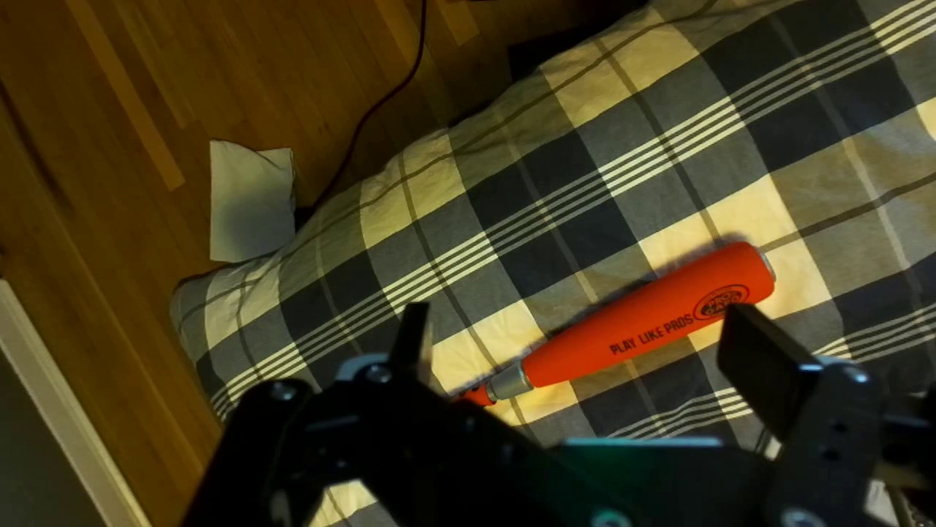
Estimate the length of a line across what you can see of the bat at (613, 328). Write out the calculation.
True size ≈ 6.7 cm
Opposite edges: (603, 306), (627, 359)
Size in pixels = sqrt((627 - 603)^2 + (359 - 306)^2) = 58 px
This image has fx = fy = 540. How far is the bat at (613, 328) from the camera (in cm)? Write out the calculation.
Depth = focal length * true size / size in pixels = 540 * 6.7 / 58 = 62.4 cm
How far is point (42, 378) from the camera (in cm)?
165.1
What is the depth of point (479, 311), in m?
0.689
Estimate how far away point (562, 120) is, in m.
0.660
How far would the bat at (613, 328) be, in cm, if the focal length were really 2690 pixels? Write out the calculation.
Depth = focal length * true size / size in pixels = 2690 * 6.7 / 58 = 310.7 cm
